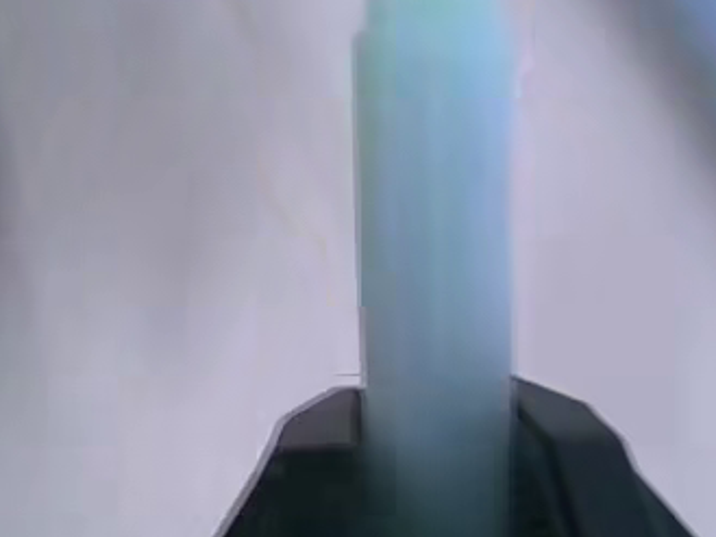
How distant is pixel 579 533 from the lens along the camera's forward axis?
6.4 cm

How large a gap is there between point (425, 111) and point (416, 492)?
0.04 m

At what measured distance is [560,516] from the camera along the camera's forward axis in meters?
0.07

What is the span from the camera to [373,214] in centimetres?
8.3

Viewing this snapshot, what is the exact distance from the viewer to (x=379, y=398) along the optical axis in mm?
81

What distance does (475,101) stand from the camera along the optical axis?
0.278 feet

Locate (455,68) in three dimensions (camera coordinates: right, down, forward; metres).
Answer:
(0.010, -0.019, 0.084)

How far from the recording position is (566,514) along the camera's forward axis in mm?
67

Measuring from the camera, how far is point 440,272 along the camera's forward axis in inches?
3.25

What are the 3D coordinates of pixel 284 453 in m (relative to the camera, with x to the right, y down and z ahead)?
(-0.007, 0.017, 0.077)

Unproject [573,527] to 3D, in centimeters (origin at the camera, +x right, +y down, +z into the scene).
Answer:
(1.7, 2.0, 6.5)

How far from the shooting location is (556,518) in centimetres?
6.8

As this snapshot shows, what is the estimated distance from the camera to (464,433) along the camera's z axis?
8.0 centimetres
